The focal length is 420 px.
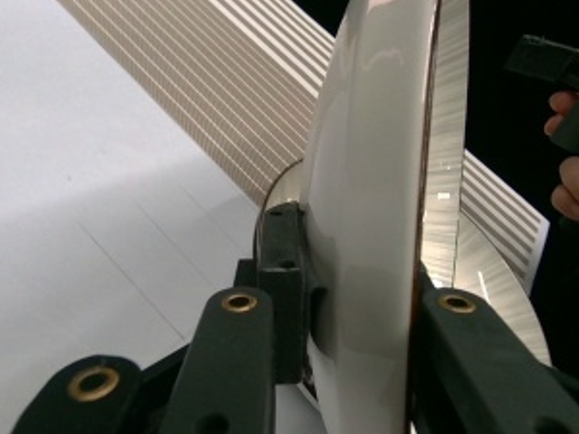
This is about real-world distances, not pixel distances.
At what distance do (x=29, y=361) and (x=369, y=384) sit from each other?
0.14 metres

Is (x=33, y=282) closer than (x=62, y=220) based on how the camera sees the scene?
Yes

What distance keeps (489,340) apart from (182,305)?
155mm

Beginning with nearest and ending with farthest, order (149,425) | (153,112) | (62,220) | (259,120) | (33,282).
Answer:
(149,425) < (33,282) < (62,220) < (153,112) < (259,120)

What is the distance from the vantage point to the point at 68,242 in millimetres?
186

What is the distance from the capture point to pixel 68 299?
0.561 feet

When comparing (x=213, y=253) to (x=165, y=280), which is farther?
(x=213, y=253)

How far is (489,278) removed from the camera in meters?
0.27

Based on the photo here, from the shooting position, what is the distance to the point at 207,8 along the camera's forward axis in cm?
38.8

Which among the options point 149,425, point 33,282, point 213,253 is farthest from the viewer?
point 213,253

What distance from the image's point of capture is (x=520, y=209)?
435 millimetres

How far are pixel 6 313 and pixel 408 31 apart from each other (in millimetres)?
169

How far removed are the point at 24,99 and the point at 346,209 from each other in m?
0.22

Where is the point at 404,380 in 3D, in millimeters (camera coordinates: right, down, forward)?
(20, 29, 73)

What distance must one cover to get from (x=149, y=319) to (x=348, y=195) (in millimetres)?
139

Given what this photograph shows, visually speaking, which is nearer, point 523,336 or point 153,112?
point 523,336

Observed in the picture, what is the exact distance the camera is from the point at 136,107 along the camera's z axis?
26.3cm

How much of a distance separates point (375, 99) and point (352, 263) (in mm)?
28

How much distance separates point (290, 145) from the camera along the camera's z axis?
31.5 centimetres

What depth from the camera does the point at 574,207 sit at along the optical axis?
291mm

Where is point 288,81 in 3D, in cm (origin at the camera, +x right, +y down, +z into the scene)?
(-0.1, -12.1, 37.5)

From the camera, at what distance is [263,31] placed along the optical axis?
41.4 centimetres

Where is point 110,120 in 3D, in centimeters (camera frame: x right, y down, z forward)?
(-10.6, -5.7, 24.5)
